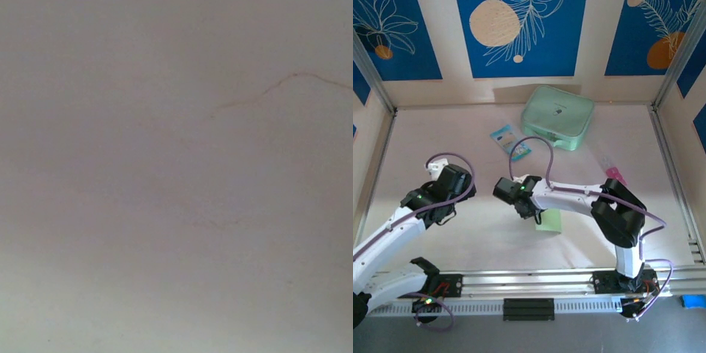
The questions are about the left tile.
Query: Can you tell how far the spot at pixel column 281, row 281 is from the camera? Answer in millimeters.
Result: In this image, the depth of the spot at pixel column 281, row 281 is roughly 266 mm.
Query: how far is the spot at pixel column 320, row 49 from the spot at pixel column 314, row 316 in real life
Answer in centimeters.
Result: The estimated distance from the spot at pixel column 320, row 49 to the spot at pixel column 314, row 316 is 16.7 cm.
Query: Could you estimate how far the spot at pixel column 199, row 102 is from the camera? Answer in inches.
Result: The z-distance from the camera to the spot at pixel column 199, row 102 is 11.4 in.
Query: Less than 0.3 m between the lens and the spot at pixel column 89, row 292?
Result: yes
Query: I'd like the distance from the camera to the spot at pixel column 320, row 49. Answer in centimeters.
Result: The camera sees the spot at pixel column 320, row 49 at a depth of 31.8 cm.
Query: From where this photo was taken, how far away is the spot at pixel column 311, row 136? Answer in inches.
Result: The spot at pixel column 311, row 136 sits 11.7 in from the camera.
